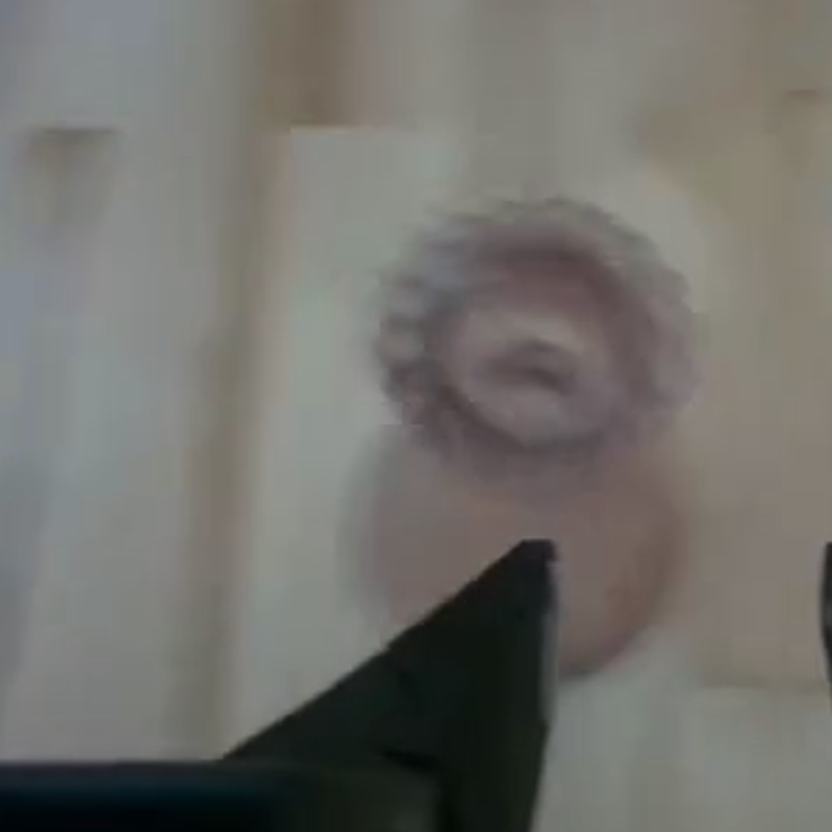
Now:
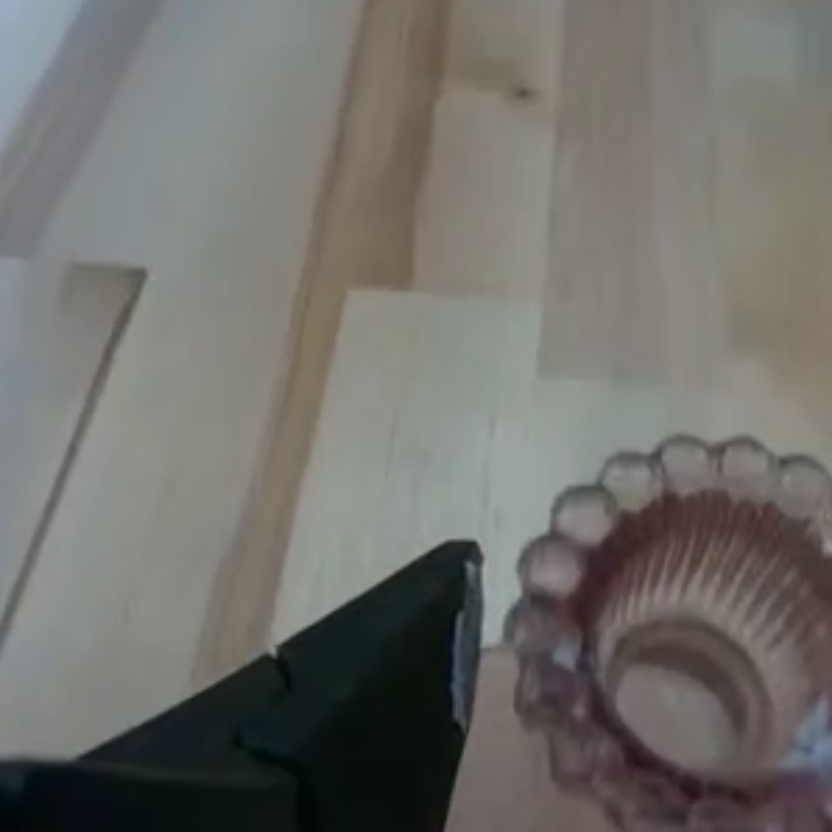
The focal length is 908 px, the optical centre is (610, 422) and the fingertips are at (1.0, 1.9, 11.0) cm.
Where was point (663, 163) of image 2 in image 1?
out of view
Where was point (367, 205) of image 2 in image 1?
[295, 43]
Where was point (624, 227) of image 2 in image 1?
[524, 46]
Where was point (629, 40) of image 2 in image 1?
out of view
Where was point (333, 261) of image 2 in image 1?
[272, 101]
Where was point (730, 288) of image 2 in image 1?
[622, 99]
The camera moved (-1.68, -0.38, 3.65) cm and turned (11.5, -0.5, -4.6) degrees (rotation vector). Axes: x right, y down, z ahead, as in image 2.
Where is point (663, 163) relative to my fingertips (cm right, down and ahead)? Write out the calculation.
Same point in image 1: out of view, so can't triangulate
Depth ≈ 24.0 cm
Right of the camera = (x − centre x) × depth ÷ focal length = (663 − 610) × 24.0 ÷ 908 = 1.4 cm
Down from the camera = (y − centre y) × depth ÷ focal length = (163 − 422) × 24.0 ÷ 908 = -6.8 cm
From the fingertips = (right, down, depth) − fingertips = (1.4, -6.8, 24.0) − (1.0, 1.9, 11.0) = (0.4, -8.7, 13.0) cm
If I closed now, would that point be between the fingertips? no
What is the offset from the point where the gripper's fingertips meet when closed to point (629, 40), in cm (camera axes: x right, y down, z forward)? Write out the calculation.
Same point in image 1: out of view, so can't triangulate
Depth ≈ 26.7 cm
Right of the camera = (x − centre x) × depth ÷ focal length = (629 − 610) × 26.7 ÷ 908 = 0.6 cm
Down from the camera = (y − centre y) × depth ÷ focal length = (40 − 422) × 26.7 ÷ 908 = -11.2 cm
From the fingertips = (right, down, depth) − fingertips = (0.6, -11.2, 26.7) − (1.0, 1.9, 11.0) = (-0.4, -13.1, 15.7) cm
If I closed now, would that point be between the fingertips? no
